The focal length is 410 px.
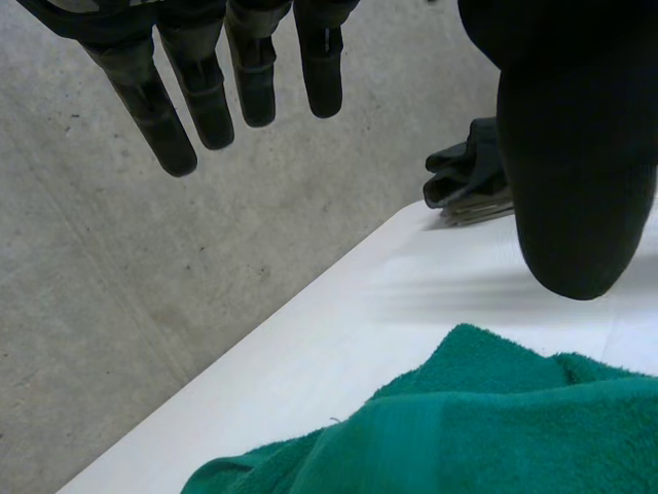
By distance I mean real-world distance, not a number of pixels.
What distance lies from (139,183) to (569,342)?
59.9cm

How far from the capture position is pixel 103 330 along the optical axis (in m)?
0.57

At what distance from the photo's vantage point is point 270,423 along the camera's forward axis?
0.41 meters

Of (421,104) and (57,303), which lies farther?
(421,104)

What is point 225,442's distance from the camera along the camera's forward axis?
419 mm

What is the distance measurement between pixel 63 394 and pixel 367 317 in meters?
0.42

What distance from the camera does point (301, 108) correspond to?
2.758ft

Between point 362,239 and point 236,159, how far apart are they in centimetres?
33.1

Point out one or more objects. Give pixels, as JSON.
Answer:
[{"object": "towel", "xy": [483, 432]}]

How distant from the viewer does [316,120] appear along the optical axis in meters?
0.86

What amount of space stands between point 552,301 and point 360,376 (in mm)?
196

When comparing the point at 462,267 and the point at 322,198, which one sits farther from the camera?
the point at 322,198

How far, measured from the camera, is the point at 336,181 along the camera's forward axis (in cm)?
87.8

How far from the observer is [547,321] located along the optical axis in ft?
1.14

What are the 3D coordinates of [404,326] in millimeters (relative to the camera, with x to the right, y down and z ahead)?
(84, 86, 454)

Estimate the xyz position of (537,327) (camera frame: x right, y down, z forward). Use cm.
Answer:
(17.9, 6.7, 34.7)

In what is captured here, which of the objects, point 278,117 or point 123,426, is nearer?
point 123,426

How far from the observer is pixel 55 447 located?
520 millimetres
